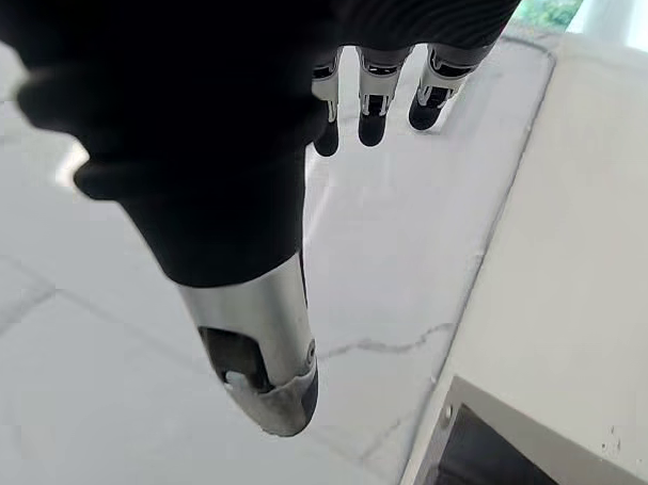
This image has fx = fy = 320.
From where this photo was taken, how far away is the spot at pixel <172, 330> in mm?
approximately 513mm

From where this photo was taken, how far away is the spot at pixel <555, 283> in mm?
approximately 407mm

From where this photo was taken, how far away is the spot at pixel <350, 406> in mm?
approximately 497mm

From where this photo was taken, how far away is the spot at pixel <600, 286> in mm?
approximately 357mm

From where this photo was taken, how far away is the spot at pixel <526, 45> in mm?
approximately 689mm

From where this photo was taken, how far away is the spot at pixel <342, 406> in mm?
approximately 498mm

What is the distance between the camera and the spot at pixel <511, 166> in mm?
approximately 607mm

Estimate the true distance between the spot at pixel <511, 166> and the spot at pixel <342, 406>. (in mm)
approximately 520mm

